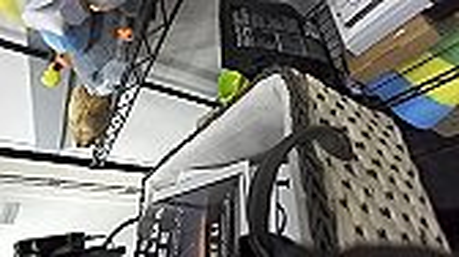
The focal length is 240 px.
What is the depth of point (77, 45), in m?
0.381
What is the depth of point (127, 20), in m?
0.395
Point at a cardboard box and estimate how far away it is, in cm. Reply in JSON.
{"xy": [413, 36], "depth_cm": 36.5}
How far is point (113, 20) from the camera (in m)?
0.390
